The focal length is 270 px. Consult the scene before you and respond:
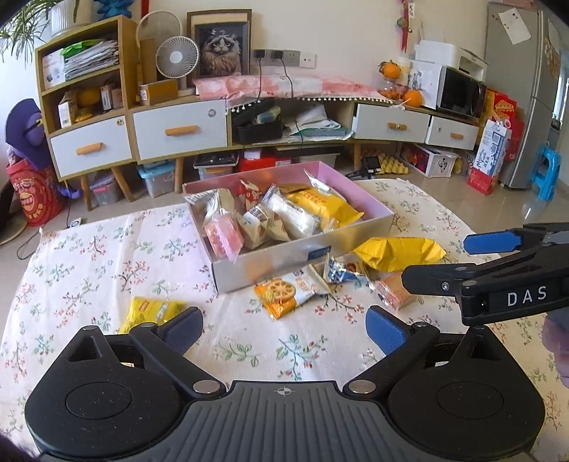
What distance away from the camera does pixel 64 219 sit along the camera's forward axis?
90.1 cm

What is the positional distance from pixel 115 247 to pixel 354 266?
1.095ft

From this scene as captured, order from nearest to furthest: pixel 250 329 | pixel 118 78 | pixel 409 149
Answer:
pixel 250 329
pixel 118 78
pixel 409 149

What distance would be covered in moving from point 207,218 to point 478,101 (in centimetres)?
171.8

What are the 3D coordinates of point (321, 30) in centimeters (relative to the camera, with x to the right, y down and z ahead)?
(17.8, -107.3, 99.5)

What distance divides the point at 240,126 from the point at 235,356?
94.3 centimetres

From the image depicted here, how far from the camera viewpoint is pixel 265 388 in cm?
6.0

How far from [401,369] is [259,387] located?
4.1 centimetres

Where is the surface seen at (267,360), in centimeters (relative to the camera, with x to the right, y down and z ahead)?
(-1.6, 10.5, 22.8)

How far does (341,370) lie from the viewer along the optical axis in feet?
0.712

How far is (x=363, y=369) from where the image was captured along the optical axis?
21.7 centimetres

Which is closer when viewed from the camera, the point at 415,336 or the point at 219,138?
the point at 415,336

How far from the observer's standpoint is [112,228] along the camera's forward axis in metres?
0.368

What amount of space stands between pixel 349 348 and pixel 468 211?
131.8 centimetres

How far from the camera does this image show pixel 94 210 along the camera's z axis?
38.24 inches

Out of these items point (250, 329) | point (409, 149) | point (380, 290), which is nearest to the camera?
point (250, 329)

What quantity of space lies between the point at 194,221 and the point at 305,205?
0.152 meters

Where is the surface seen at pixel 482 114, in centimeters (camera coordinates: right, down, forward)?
(125.1, -83.2, 118.8)

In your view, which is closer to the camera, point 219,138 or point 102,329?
point 102,329

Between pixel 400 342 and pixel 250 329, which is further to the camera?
pixel 250 329

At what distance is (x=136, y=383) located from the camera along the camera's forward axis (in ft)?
0.178

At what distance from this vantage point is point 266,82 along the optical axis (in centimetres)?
92.0

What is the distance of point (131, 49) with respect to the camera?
678 mm
